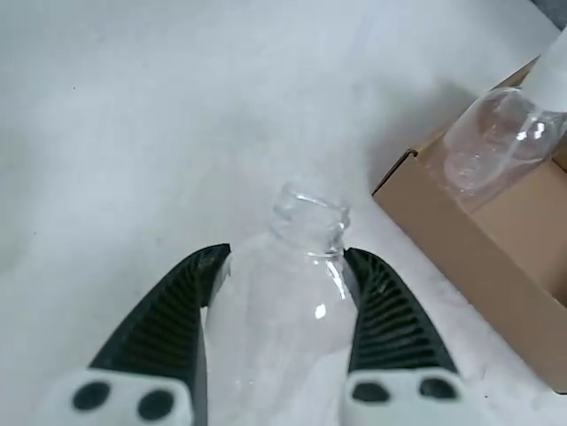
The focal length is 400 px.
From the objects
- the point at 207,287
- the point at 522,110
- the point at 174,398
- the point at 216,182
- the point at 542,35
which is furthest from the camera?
the point at 542,35

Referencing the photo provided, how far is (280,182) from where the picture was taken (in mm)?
277

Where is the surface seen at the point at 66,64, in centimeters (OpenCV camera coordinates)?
(-15.6, -10.4, 27.9)

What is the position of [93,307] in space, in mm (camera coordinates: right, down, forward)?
(-102, 49, 207)

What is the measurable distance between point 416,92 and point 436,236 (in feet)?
0.58

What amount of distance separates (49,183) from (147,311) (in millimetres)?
179

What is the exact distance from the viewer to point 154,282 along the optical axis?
221 mm

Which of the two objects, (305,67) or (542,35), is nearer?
(305,67)

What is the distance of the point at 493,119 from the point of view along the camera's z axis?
206 millimetres

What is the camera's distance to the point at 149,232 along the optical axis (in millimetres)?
235

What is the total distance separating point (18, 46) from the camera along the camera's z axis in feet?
0.90

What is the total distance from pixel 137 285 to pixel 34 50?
0.19 m

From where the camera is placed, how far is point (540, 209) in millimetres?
329

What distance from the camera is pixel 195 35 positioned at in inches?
12.91

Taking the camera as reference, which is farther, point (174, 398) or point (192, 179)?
point (192, 179)

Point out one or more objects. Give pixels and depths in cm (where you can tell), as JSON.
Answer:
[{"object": "tabletop", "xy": [133, 107], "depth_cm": 27.5}, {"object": "uncapped bottle", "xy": [292, 307]}]

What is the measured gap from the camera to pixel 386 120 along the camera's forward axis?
342mm

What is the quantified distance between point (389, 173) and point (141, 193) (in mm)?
156
